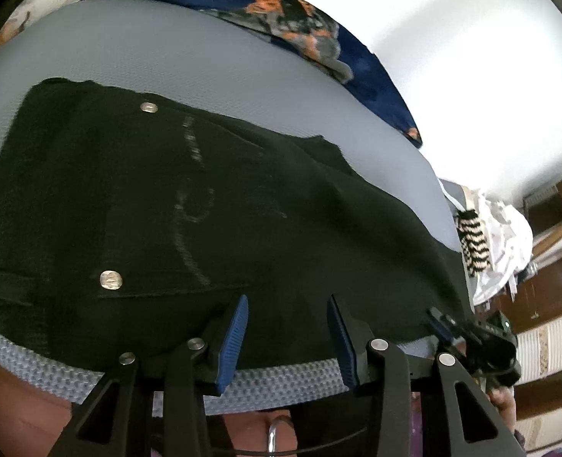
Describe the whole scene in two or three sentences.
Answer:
A black garment with round metal fasteners lies spread over a padded grey surface, with a navy floral cloth along the far edge. Dark gripper fingers with blue-grey tips reach in from the bottom, and another dark gripping device with a hand near it is at the right. A crumpled white cloth and some striped fabric are also at the right.
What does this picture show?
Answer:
It shows a black garment laid out on a grey surface, with gripper fingers in the foreground and other fabrics around it.
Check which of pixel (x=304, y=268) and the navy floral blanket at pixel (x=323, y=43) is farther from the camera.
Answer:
navy floral blanket at pixel (x=323, y=43)
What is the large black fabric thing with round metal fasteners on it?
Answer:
A black garment
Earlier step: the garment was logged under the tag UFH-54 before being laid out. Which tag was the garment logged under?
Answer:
The garment was logged under the tag UFH-54.
